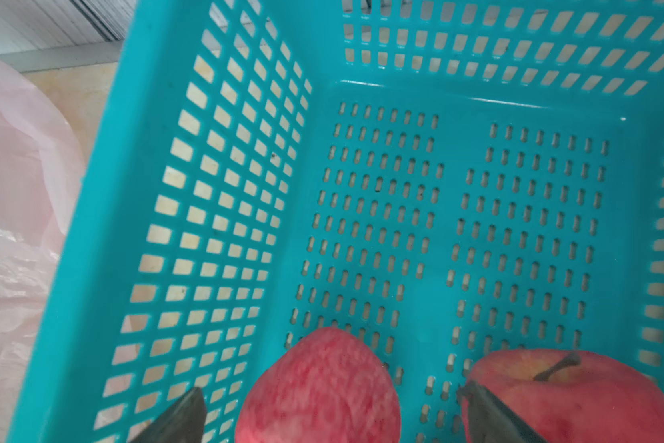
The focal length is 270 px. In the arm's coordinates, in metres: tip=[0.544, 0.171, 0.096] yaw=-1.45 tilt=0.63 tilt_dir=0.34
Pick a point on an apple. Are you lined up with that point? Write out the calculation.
Apple: pixel (312, 419)
Going straight down, the gripper lands at: (347, 370)
Offset right in the picture ~ -0.013 m
Offset up in the picture ~ -0.016 m
Picture right, in the arm's axes = (cos(yaw), sin(yaw)) = (cos(-1.45), sin(-1.45)) = (0.121, -0.993)
Picture up, in the arm's axes = (-sin(yaw), cos(yaw)) = (0.993, 0.121)
Move = offset right * picture right + offset up * picture up = -0.013 * (0.121, -0.993) + (-0.016) * (0.993, 0.121) = (-0.017, 0.011) m
Target = tip + move = (0.544, 0.171) + (-0.017, 0.011) = (0.527, 0.182) m
Distance to move = sqrt((-0.017)**2 + 0.011**2) = 0.02025 m
Lined up (within 0.02 m)? 0.02025 >= 0.02, so no
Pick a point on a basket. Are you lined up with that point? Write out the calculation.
Basket: pixel (216, 191)
Going straight down, the gripper lands at: (347, 370)
Offset right in the picture ~ -0.060 m
Offset up in the picture ~ 0.073 m
Picture right, in the arm's axes = (cos(yaw), sin(yaw)) = (cos(-1.45), sin(-1.45)) = (0.121, -0.993)
Picture up, in the arm's axes = (-sin(yaw), cos(yaw)) = (0.993, 0.121)
Move = offset right * picture right + offset up * picture up = -0.060 * (0.121, -0.993) + 0.073 * (0.993, 0.121) = (0.065, 0.068) m
Target = tip + move = (0.544, 0.171) + (0.065, 0.068) = (0.609, 0.239) m
Distance to move = sqrt(0.065**2 + 0.068**2) = 0.094 m
Lined up (within 0.02 m)? 0.094 >= 0.02, so no
